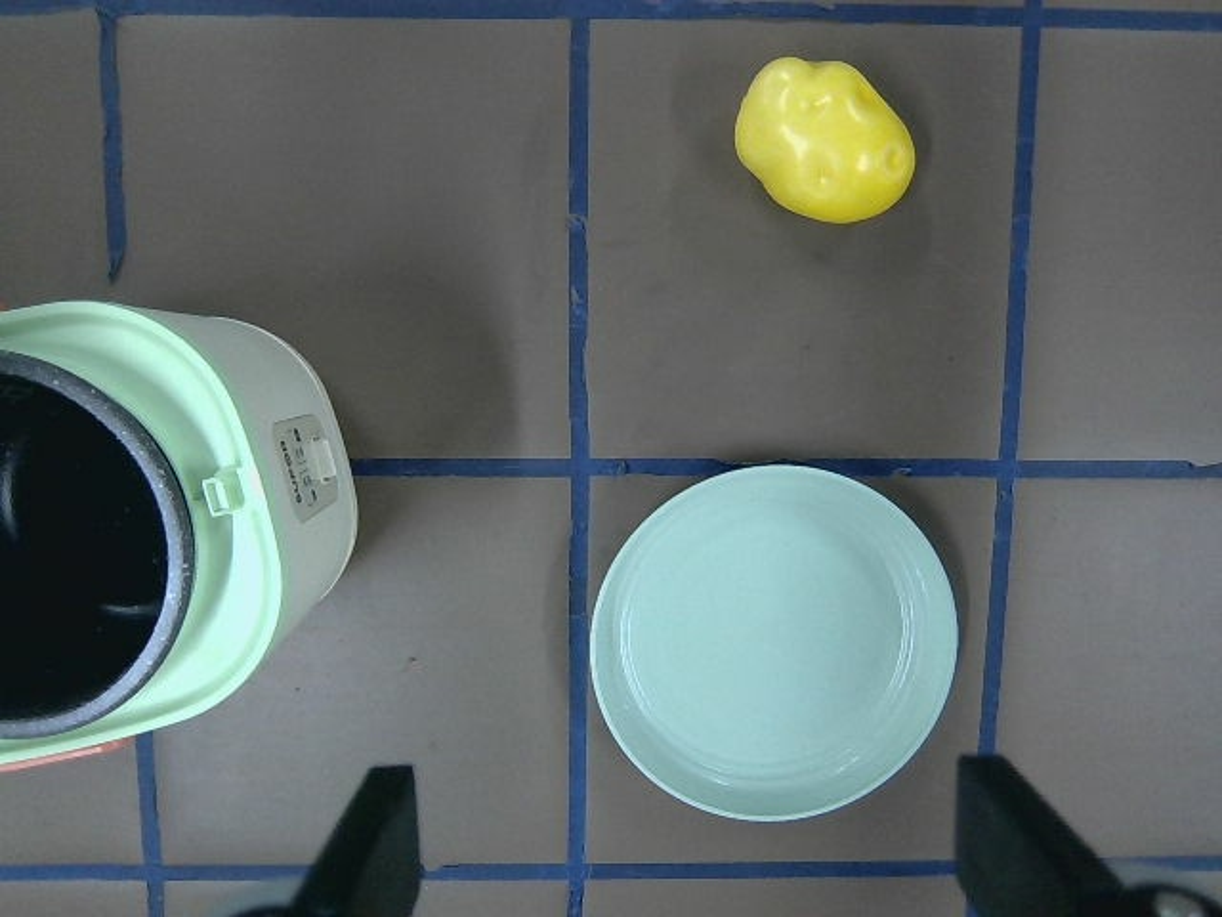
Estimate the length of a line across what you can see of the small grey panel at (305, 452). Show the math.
Actual size ≈ 4.3 cm
Edge pixels: (296, 416), (321, 508)
Apparent size = sqrt((321 - 296)^2 + (508 - 416)^2) = 95 px
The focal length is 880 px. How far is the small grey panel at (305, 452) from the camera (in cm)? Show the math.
Distance from the camera = focal length * actual size / apparent size = 880 * 4.3 / 95 = 39.8 cm
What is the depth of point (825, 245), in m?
0.48
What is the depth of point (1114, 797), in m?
0.53
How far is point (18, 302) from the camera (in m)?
0.47
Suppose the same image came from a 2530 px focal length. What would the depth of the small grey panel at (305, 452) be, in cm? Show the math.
Distance from the camera = focal length * actual size / apparent size = 2530 * 4.3 / 95 = 114.5 cm
